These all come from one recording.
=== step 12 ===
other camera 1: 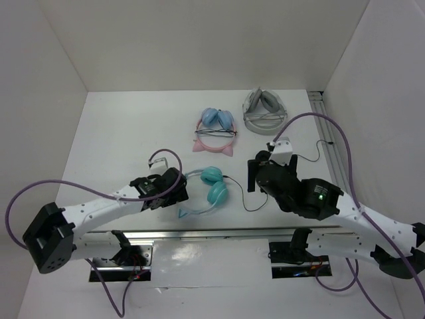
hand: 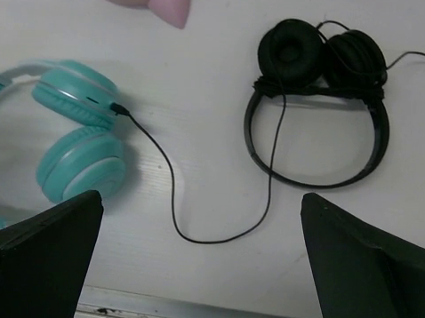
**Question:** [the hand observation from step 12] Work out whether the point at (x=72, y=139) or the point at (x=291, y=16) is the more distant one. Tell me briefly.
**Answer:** The farther one is the point at (x=291, y=16).

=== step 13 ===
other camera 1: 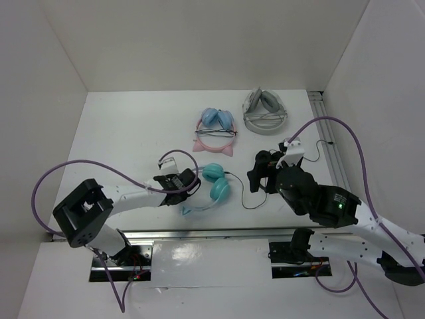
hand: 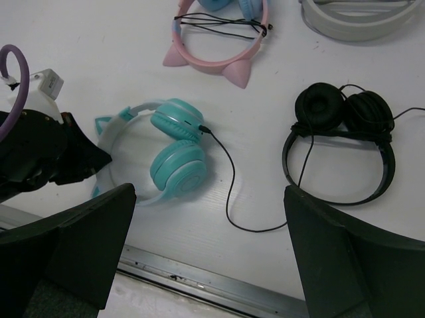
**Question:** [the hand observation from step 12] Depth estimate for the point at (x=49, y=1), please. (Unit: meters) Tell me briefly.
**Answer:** About 0.423 meters.

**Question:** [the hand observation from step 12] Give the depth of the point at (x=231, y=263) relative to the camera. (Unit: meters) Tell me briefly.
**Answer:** 0.369 meters, roughly.

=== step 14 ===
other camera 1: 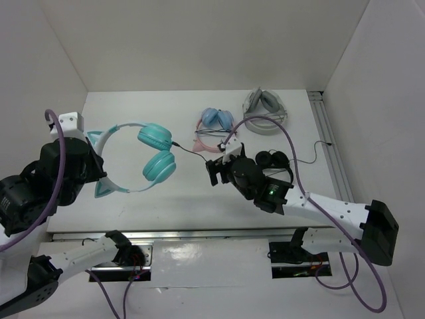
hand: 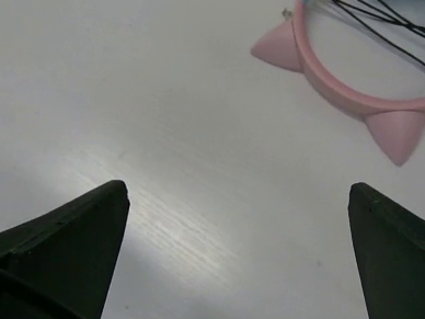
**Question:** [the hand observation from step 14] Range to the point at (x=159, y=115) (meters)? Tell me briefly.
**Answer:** The camera is 0.384 meters from the point at (x=159, y=115).

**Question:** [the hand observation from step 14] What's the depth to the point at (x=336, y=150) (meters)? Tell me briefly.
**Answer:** The point at (x=336, y=150) sits about 0.361 meters away.

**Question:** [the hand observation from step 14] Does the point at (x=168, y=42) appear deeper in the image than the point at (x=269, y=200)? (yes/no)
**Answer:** Yes

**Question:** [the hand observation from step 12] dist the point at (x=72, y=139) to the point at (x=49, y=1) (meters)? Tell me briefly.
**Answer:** Roughly 0.218 meters in a straight line.

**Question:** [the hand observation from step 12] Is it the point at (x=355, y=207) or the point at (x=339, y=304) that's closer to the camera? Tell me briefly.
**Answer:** The point at (x=339, y=304) is nearer.

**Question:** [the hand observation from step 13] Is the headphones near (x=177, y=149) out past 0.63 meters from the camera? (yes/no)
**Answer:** No

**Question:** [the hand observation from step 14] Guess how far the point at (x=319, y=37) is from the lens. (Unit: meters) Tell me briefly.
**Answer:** The depth is 0.401 meters.

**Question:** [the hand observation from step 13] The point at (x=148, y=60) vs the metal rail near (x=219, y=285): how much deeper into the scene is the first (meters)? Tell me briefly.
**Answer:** About 0.137 meters further away.

